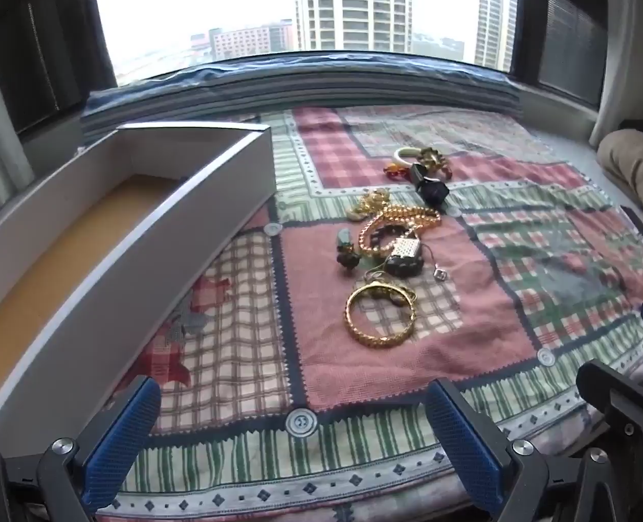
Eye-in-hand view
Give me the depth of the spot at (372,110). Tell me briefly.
The spot at (372,110) sits 68 centimeters from the camera.
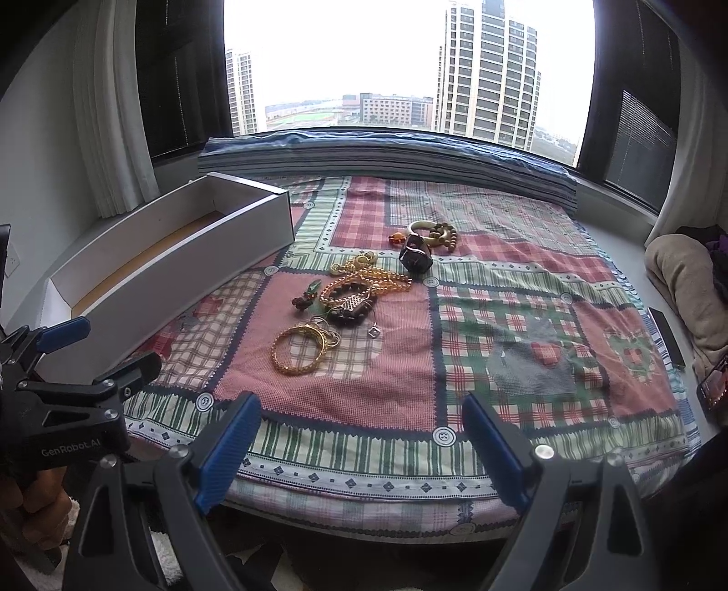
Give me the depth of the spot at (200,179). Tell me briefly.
The spot at (200,179) sits 53 centimeters from the camera.
